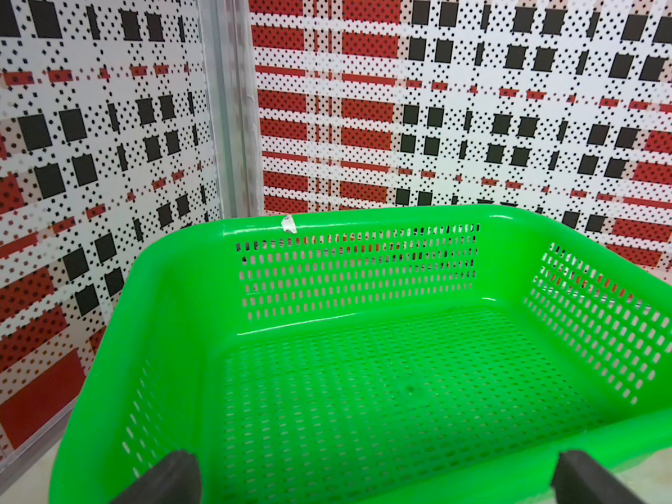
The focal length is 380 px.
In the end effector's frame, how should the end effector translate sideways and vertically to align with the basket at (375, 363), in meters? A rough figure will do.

right: 0.01 metres; down: 0.14 metres

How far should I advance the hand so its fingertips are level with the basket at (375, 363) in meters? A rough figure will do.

0.19 metres

